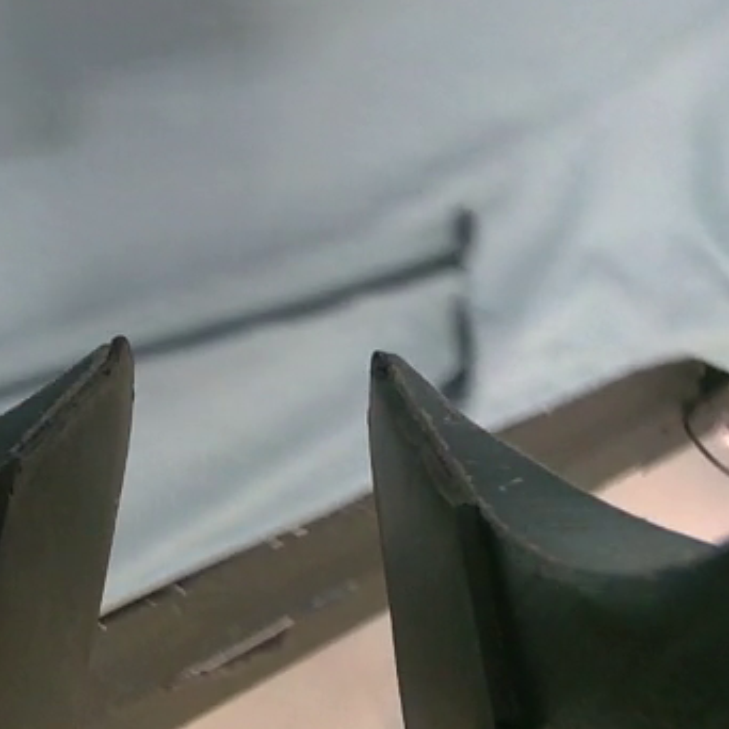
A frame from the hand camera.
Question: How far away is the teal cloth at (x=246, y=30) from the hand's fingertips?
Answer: Roughly 83 mm.

